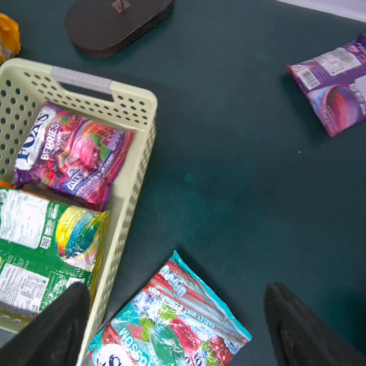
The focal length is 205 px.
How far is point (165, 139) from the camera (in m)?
0.339
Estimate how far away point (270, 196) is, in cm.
31.8
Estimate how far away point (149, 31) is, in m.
0.395
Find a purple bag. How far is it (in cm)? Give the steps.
Pixel: (346, 85)
Edge pixels: (330, 51), (363, 120)
Size in the image = sqrt((363 - 330)^2 + (120 - 51)^2) = 76 px
True size ≈ 13.1 cm
Distance = focal length * true size / size in the image = 205 * 13.1 / 76 = 35.3 cm
